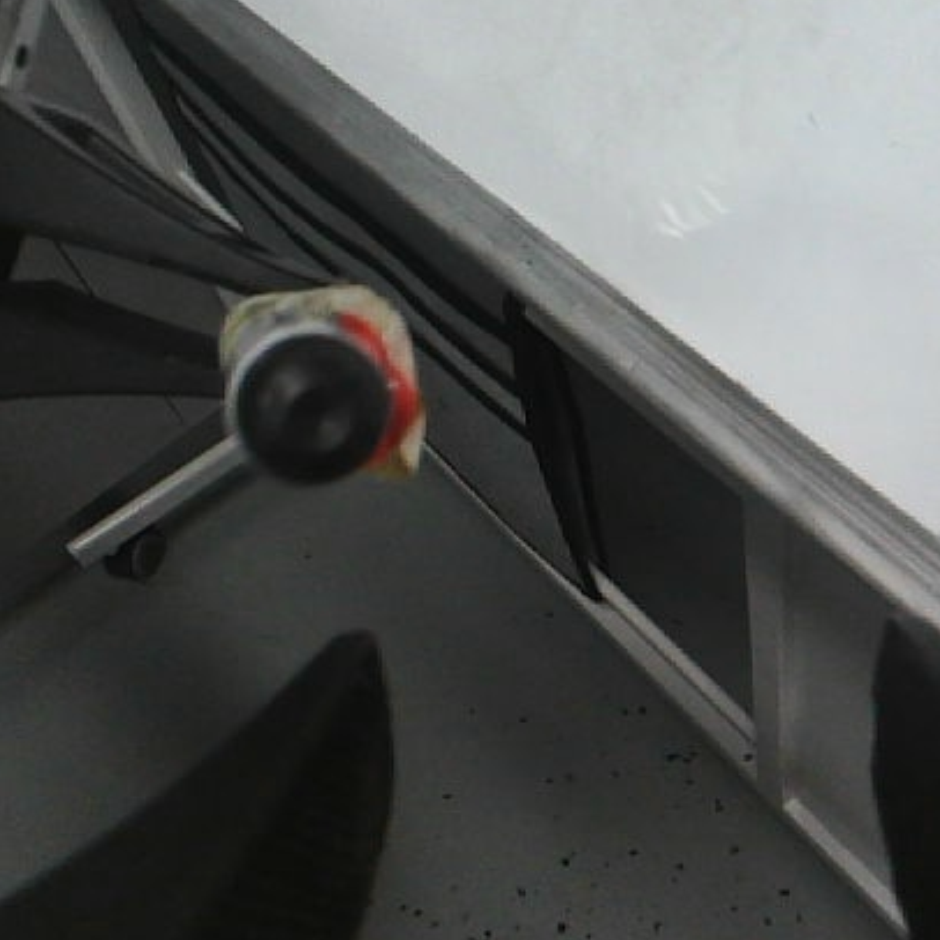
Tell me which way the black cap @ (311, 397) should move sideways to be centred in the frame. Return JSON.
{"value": "right"}
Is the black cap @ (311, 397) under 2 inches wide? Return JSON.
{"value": true}
